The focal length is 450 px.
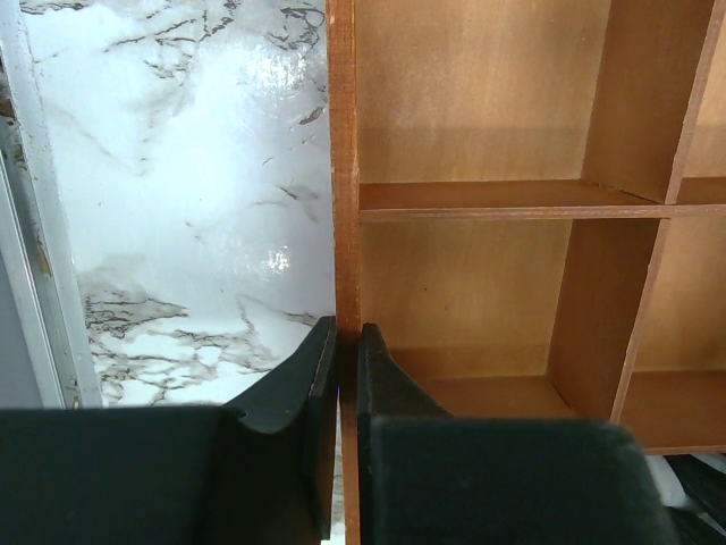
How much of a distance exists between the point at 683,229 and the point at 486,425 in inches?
6.94

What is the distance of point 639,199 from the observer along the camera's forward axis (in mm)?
125

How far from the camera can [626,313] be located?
0.443 ft

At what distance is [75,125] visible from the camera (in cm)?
14.8

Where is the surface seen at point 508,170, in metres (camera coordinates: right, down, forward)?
(0.049, -0.037, 0.152)

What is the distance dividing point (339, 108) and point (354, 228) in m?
0.03

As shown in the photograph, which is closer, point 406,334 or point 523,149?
point 523,149

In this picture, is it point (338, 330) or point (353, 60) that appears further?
point (338, 330)

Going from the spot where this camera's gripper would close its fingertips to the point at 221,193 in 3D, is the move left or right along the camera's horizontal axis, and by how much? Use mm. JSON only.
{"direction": "left", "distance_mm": 45}

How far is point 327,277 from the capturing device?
0.17 meters

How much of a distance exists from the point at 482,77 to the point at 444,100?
14mm

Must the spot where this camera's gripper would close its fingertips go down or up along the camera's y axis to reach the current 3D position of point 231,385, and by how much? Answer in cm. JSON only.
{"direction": "down", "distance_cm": 2.7}

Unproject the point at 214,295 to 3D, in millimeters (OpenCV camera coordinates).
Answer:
(-59, 7, 174)

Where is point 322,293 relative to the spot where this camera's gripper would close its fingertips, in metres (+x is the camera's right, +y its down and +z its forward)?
(-0.011, -0.013, 0.026)

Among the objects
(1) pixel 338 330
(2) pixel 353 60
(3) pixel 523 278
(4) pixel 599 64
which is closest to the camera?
(2) pixel 353 60

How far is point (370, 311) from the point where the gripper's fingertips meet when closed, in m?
0.03

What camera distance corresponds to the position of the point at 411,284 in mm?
169

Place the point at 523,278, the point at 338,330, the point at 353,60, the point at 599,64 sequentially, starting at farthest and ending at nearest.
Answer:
the point at 523,278 → the point at 599,64 → the point at 338,330 → the point at 353,60

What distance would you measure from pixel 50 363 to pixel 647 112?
10.02 inches

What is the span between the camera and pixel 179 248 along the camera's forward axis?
0.545 ft

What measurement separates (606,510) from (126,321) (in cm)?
18.5

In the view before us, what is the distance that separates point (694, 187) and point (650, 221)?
3.0 centimetres

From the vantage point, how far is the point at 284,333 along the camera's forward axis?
0.18 m

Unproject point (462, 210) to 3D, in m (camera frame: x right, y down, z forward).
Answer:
(0.026, -0.018, 0.120)

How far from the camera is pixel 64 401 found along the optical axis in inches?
8.31

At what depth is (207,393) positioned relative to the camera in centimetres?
19.1

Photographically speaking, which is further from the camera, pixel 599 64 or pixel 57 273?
pixel 57 273
